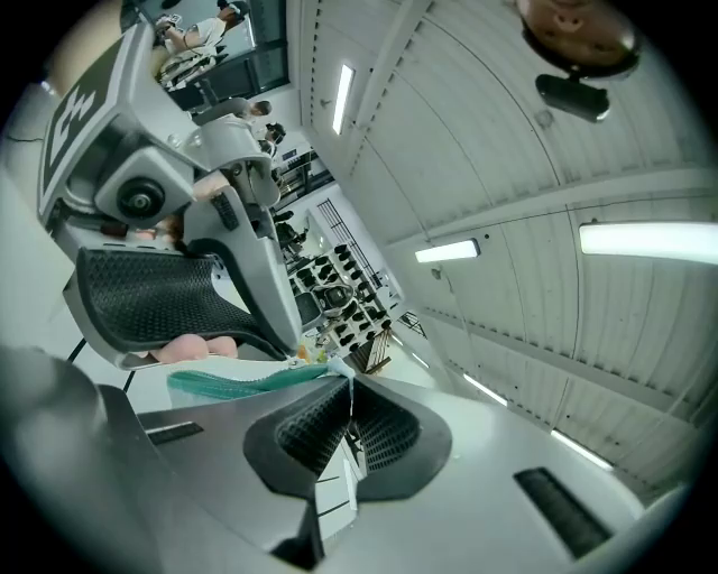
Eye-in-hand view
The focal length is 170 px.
1. which is deeper the spot at (x=500, y=333) or the spot at (x=475, y=309)
1) the spot at (x=475, y=309)
2) the spot at (x=500, y=333)
1
2. If you stretched a string from the spot at (x=338, y=261) straight to the spot at (x=489, y=197), how long would it be?
1) 5.51m
2) 2.60m
3) 11.70m
4) 1.23m
2
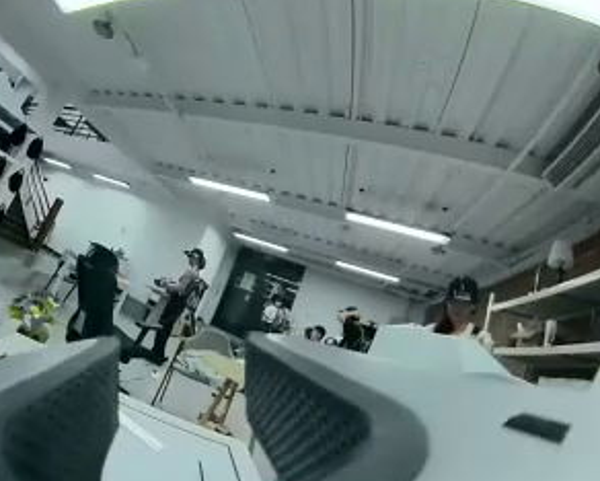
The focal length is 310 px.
3. which is deeper the spot at (x=130, y=231) or the spot at (x=307, y=95)
1) the spot at (x=307, y=95)
2) the spot at (x=130, y=231)
2
4. If you stretched a string from the spot at (x=202, y=101) straight to the spot at (x=307, y=95), how long would it be?
1) 1.17m
2) 0.68m
1
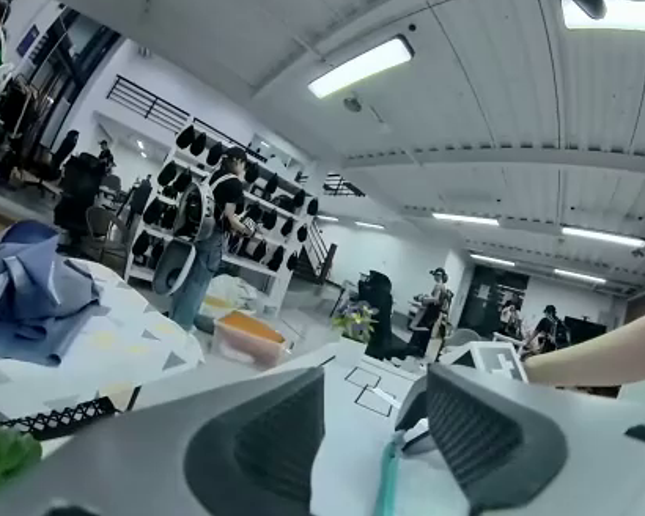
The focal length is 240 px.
5. which is deeper the spot at (x=433, y=170) or the spot at (x=491, y=143)
1) the spot at (x=491, y=143)
2) the spot at (x=433, y=170)
2
6. If you stretched a string from the spot at (x=288, y=239) straight to the spot at (x=433, y=170), how long would it be?
1) 1.16m
2) 2.40m
3) 0.56m
2
